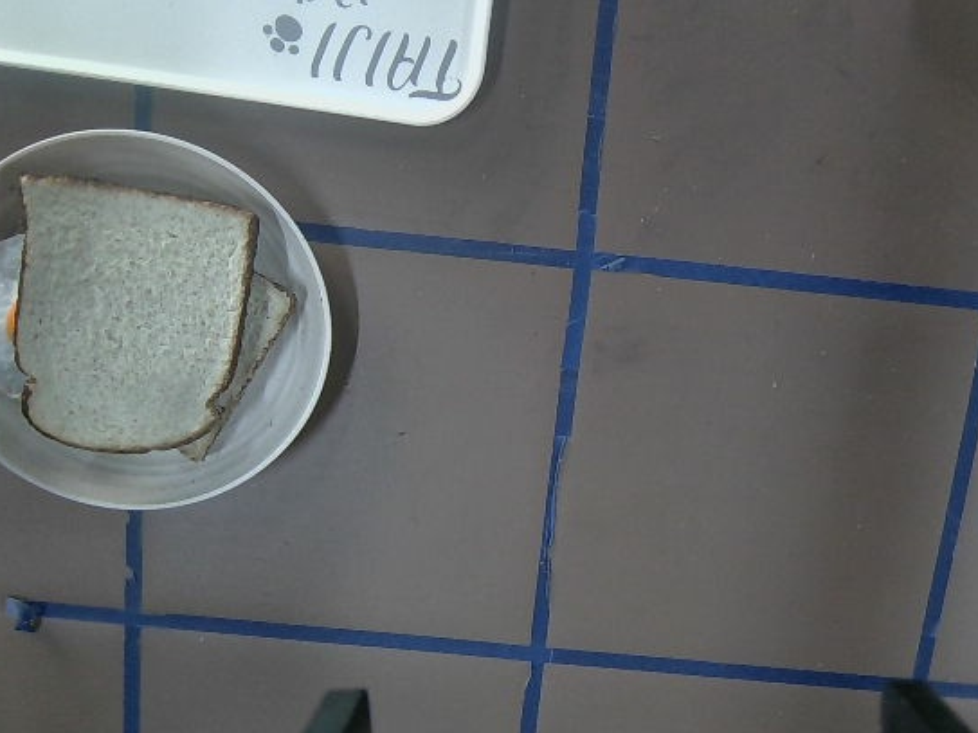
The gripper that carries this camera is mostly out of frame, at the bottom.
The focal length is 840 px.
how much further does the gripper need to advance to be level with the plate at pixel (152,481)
~31.1 cm
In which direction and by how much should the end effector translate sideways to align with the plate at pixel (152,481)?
24.2 cm left
